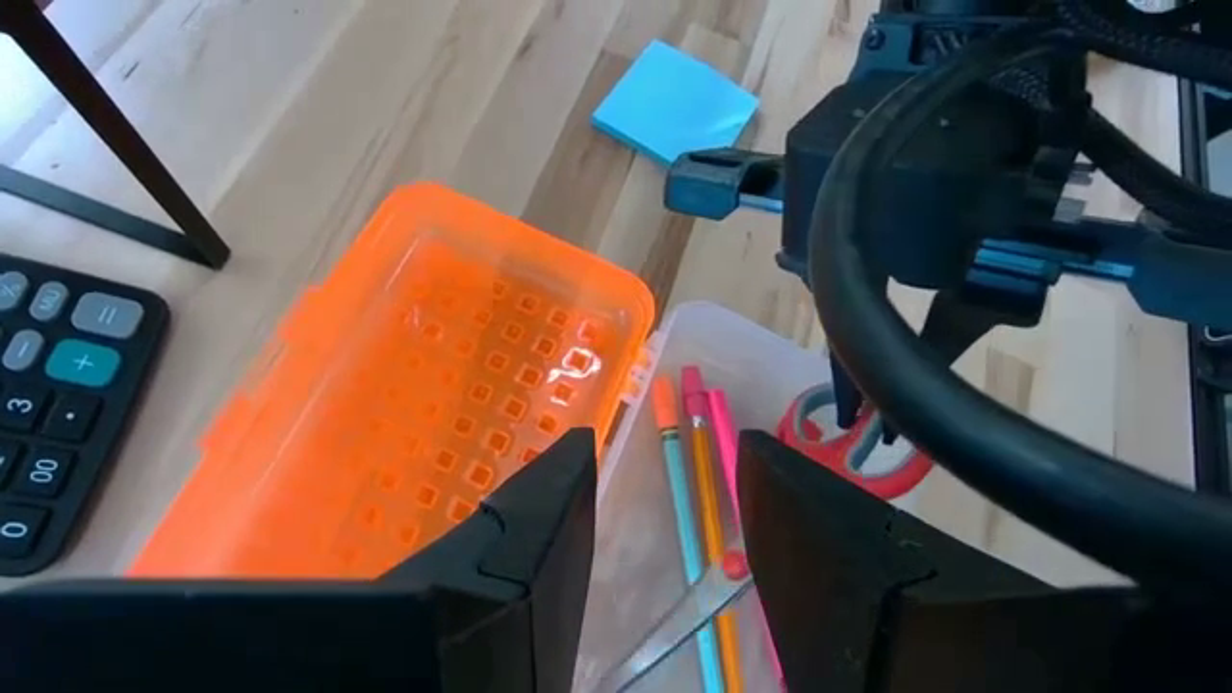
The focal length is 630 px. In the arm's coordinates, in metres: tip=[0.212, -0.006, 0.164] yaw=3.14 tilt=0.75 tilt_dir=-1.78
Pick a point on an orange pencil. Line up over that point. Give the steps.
Orange pencil: at (690, 376)
Where the gripper would land: (569, 545)
Gap right in the picture ≈ 0.057 m
Gap up in the picture ≈ 0.081 m
Picture right, in the arm's axes = (cos(yaw), sin(yaw)) = (cos(3.14), sin(3.14)) = (-1.000, 0.002)
Picture up, in the arm's axes = (-sin(yaw), cos(yaw)) = (-0.002, -1.000)
Move = gap right × picture right + gap up × picture up = 0.057 × (-1.000, 0.002) + 0.081 × (-0.002, -1.000) = (-0.057, -0.081) m
New position = tip + move = (0.212, -0.006) + (-0.057, -0.081) = (0.155, -0.087) m
Length of the move = √((-0.057)² + (-0.081)²) = 0.099 m
Already lined up (within 0.02 m)? 0.099 ≥ 0.02, so no
